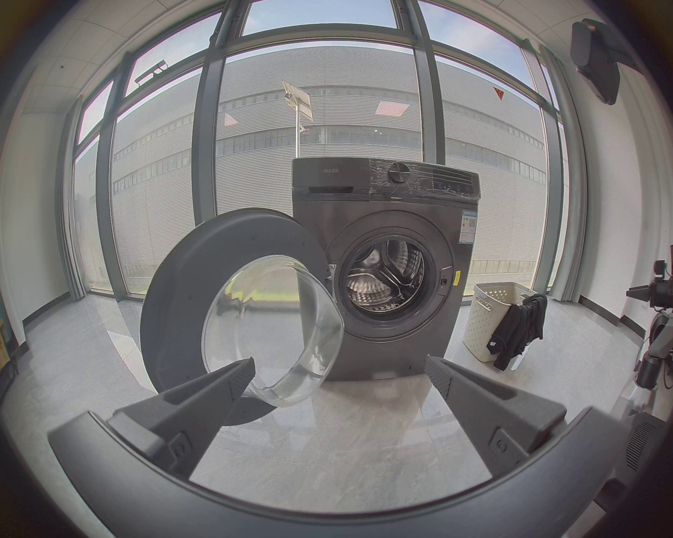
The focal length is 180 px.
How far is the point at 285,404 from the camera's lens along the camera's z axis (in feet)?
0.86

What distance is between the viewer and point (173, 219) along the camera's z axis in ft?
3.45

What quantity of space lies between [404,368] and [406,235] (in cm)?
55.9

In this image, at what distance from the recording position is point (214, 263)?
0.23 m

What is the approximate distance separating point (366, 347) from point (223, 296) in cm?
55.4

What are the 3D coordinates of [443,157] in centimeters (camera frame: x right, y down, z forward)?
(64.0, -67.1, 88.4)

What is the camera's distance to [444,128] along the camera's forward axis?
2.918ft

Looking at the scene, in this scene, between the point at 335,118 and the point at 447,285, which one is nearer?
the point at 447,285

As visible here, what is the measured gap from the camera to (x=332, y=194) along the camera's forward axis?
48.0 cm

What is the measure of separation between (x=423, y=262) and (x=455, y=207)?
0.21 m

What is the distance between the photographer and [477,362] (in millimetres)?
731

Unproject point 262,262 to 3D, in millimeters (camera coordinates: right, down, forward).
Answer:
(-129, -12, 304)

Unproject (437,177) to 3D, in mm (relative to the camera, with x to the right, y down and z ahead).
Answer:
(299, -271, 462)

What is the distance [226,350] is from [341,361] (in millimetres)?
519

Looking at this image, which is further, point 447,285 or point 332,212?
point 447,285

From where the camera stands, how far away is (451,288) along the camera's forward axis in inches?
22.73

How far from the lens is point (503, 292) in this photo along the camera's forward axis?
2.777ft

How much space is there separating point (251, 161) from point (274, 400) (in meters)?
1.29

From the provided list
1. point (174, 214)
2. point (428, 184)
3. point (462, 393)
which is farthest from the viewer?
point (174, 214)

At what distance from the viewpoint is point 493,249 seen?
1.20 meters

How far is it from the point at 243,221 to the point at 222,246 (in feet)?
0.17

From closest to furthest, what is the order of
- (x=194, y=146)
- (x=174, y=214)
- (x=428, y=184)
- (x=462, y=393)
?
(x=462, y=393) → (x=428, y=184) → (x=194, y=146) → (x=174, y=214)

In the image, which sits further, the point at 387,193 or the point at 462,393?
the point at 387,193
